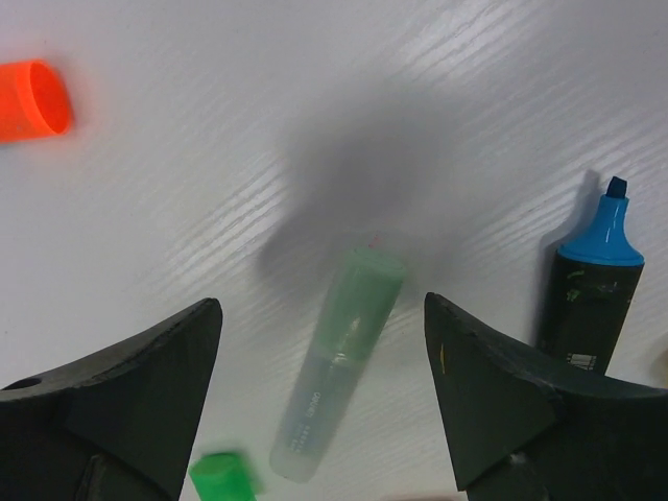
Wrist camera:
Seen from the camera, the surface at (503, 316) lies at a depth of 0.161 meters.
The range from the camera to the surface at (467, 211) is 0.151 meters.
Between the surface at (436, 449) and the surface at (422, 45), the one more in the foreground is the surface at (422, 45).
From the lens, the pale green pen at (318, 402) is about 0.184 meters away.
Looking through the camera, the surface at (426, 295) is about 0.152 meters away.
In this image, the depth of the surface at (395, 424) is roughly 0.184 meters.
